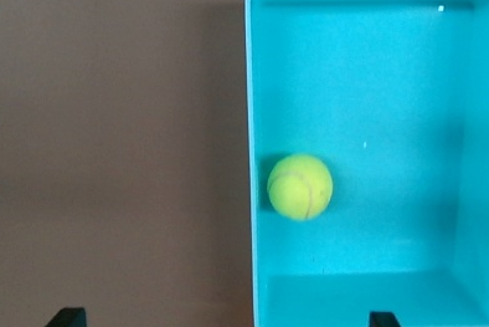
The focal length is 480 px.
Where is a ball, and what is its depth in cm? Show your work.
Pixel: (300, 182)
Edge pixels: (299, 154), (299, 220)
Apparent size = 220 - 154 = 66 px
Real size ≈ 6.3 cm
Distance from the camera = focal length · real size / apparent size = 480 · 6.3 / 66 = 45.8 cm
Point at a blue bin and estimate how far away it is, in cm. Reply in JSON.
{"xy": [394, 80], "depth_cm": 49.1}
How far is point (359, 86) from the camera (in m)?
0.491
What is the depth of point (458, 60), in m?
0.488
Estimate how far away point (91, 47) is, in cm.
47.0
